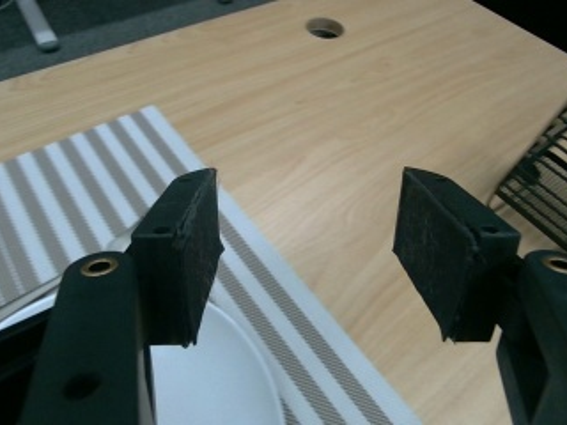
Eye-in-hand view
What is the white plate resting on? a striped placemat
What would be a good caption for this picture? A robot gripper hovers over a wooden table set with a plate on a striped placemat.
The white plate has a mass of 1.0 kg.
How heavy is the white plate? The white plate has a mass of 1.0 kg.
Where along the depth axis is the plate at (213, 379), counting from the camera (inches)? 9.3 inches
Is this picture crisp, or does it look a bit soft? a bit soft
